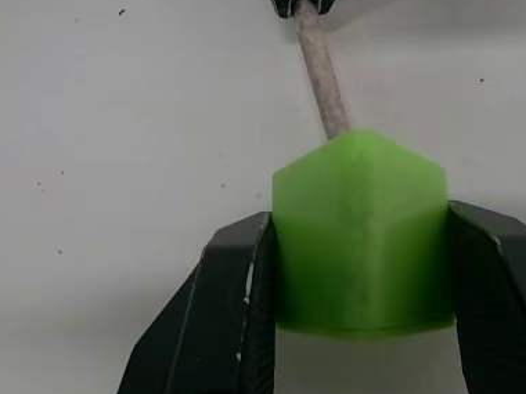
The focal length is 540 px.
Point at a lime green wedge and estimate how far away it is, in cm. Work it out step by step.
Pixel: (360, 206)
Edges: (355, 132), (365, 337)
Size in the image = sqrt((365 - 355)^2 + (337 - 132)^2) = 205 px
Physical size ≈ 3.0 cm
Distance = focal length * physical size / size in the image = 540 * 3.0 / 205 = 7.9 cm
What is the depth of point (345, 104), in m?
0.105
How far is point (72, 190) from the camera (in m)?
0.105
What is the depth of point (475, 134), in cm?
10.3
